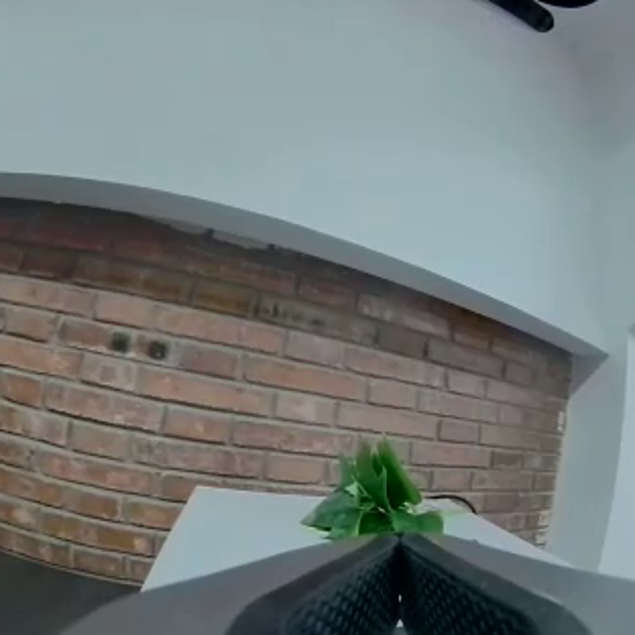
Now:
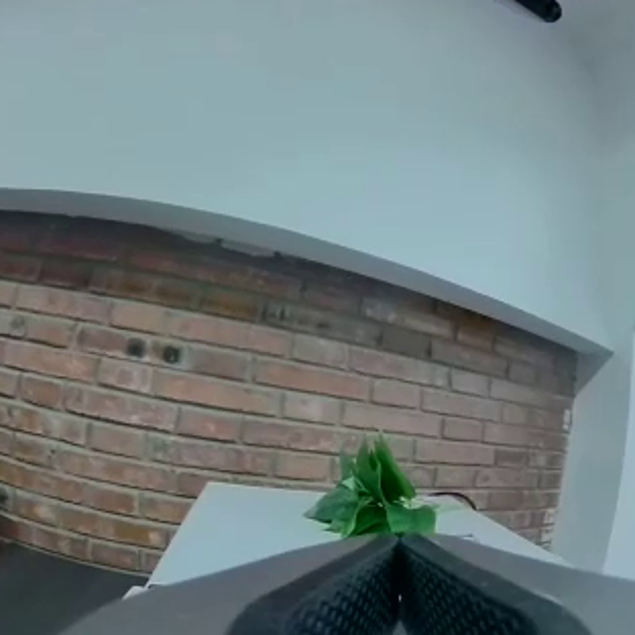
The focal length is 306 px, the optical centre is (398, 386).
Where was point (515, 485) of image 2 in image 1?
[511, 487]
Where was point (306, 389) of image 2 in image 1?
[299, 389]
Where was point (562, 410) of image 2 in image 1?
[557, 411]
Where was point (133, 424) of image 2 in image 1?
[116, 424]
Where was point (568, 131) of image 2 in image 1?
[566, 134]
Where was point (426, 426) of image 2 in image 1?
[422, 427]
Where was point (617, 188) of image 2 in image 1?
[613, 191]
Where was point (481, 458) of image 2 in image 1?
[477, 461]
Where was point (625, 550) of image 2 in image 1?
[619, 551]
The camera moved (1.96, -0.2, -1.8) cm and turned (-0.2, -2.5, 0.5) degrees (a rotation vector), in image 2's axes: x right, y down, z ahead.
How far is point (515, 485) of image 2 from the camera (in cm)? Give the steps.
Same point in image 1: (511, 487)
Lens distortion: too large to triangulate
Depth: about 78.7 cm
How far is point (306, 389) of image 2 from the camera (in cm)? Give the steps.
Same point in image 1: (299, 389)
Lens distortion: small
Without the rotation = (299, 389) rotated by (0.2, 2.5, -0.5) degrees = (314, 389)
Parallax in x = 314 - 306 = 8 px, too small to triangulate
Depth: about 58.3 cm
